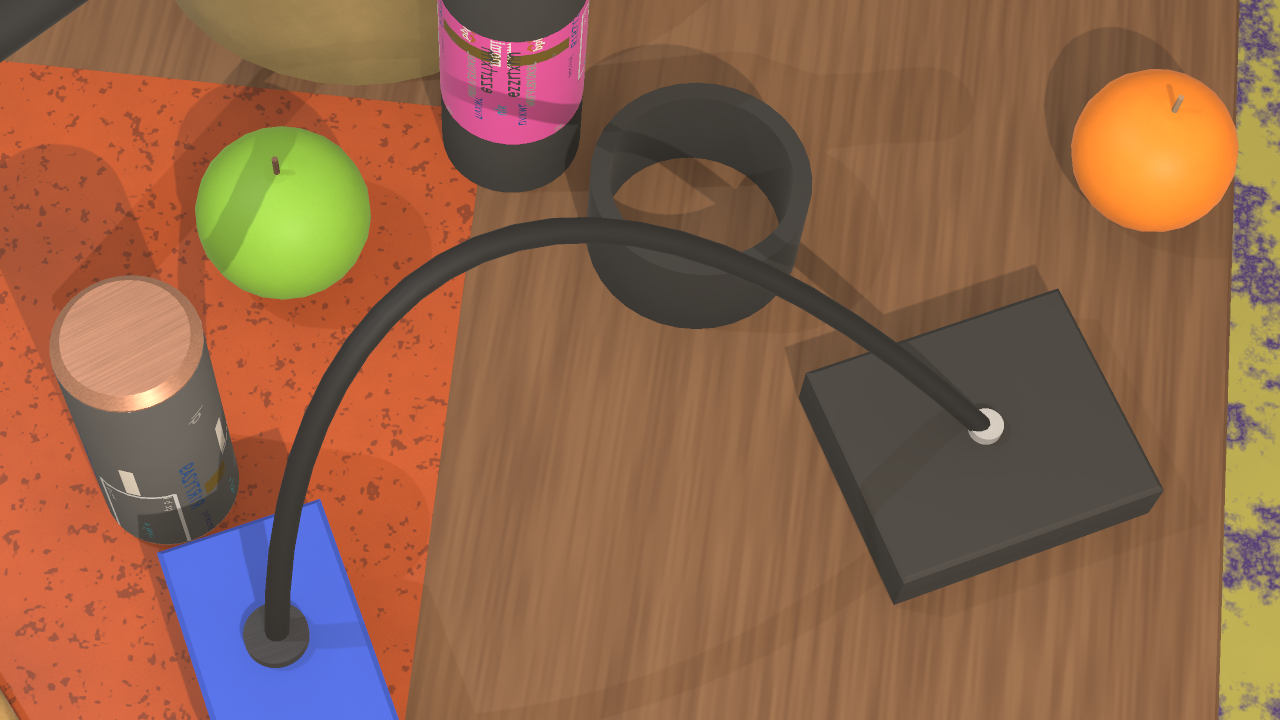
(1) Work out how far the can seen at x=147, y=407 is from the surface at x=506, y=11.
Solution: 20.3 cm
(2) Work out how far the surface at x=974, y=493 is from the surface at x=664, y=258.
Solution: 15.5 cm
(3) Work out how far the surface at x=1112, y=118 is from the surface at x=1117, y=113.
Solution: 0.3 cm
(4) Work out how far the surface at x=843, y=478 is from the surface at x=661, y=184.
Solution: 15.9 cm
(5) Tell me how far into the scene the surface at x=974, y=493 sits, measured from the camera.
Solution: 89.6 cm
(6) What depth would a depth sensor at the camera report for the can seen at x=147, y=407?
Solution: 78.0 cm
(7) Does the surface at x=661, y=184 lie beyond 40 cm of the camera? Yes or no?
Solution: yes
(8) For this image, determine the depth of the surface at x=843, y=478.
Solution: 91.3 cm
